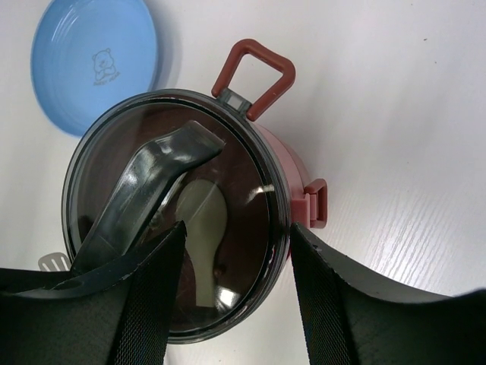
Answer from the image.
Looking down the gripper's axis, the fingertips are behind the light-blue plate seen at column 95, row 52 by 30.4 cm.
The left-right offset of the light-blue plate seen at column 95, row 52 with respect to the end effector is 19.0 cm to the left.
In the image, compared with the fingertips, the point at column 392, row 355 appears lower.
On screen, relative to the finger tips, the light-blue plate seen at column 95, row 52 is higher.
